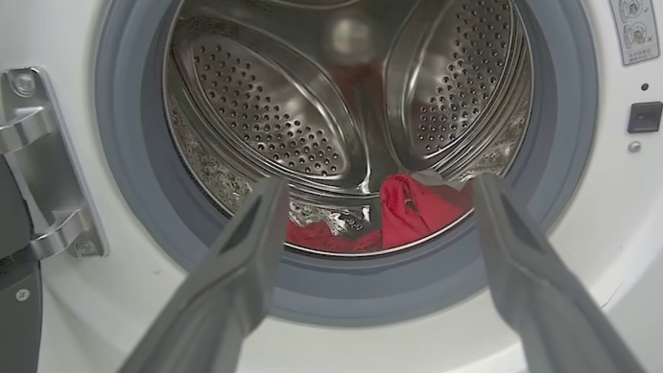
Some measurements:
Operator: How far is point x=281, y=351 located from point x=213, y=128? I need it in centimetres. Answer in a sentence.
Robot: A straight line from point x=281, y=351 to point x=213, y=128 would be 42.5 cm long.
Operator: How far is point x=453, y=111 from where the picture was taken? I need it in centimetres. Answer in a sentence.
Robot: Point x=453, y=111 is at a depth of 72.7 cm.
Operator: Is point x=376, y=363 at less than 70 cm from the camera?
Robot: Yes
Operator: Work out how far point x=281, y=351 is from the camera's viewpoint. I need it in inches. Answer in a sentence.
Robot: Measured from the camera, point x=281, y=351 is 16.6 in away.
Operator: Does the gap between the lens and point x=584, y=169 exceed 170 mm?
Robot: Yes
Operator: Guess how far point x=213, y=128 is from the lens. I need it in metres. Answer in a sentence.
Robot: From the lens, point x=213, y=128 is about 0.750 m away.
